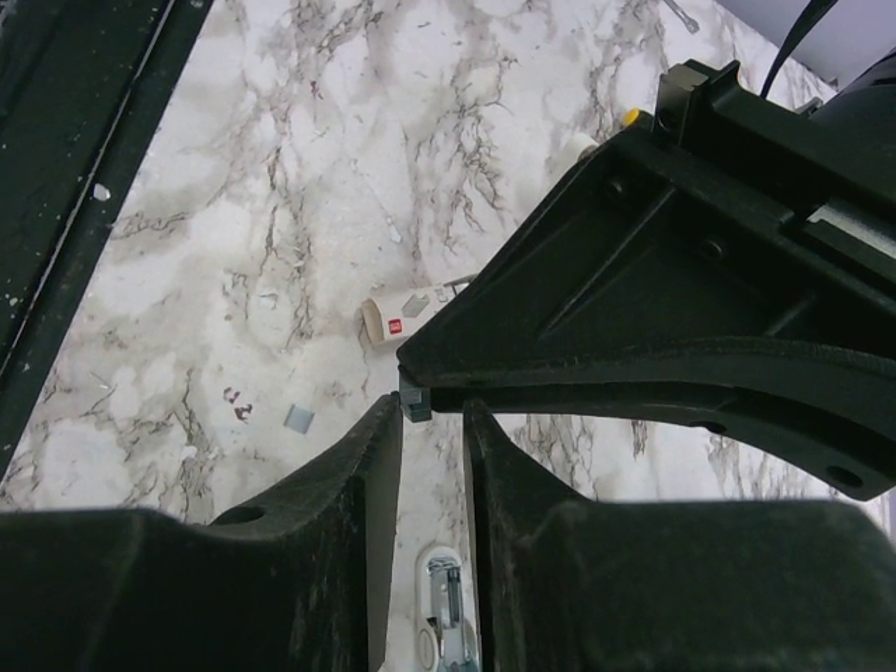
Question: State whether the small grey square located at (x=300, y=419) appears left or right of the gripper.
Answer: left

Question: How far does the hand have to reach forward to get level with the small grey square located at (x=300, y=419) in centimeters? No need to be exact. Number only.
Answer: 9

